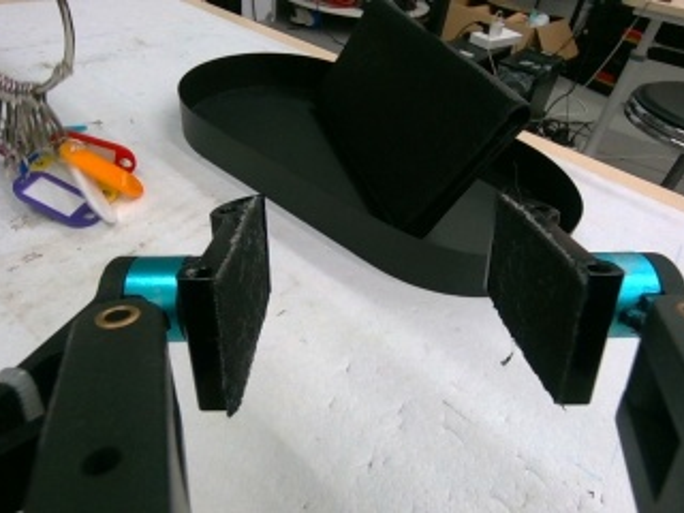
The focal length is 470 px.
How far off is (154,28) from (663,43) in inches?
88.78

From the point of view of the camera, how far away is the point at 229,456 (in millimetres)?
167

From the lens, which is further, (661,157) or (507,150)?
(661,157)

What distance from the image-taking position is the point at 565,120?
6.515ft

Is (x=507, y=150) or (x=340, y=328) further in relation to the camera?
(x=507, y=150)

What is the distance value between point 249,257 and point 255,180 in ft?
0.646

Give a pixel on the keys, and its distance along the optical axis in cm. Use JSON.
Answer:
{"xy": [18, 114], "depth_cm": 25.6}

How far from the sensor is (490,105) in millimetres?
236

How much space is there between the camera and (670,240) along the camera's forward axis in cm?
31.0

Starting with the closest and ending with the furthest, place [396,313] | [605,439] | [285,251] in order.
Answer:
[605,439]
[396,313]
[285,251]

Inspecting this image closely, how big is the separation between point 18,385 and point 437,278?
0.196m

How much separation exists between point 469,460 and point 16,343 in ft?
0.619

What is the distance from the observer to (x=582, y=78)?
2241 mm

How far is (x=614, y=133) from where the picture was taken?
2.048m

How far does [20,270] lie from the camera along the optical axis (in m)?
0.221

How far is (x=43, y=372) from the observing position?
0.072 m

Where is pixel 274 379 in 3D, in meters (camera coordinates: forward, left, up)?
(0.193, 0.028, -0.051)

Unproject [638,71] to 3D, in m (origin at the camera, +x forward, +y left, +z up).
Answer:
(1.442, -0.926, 0.579)
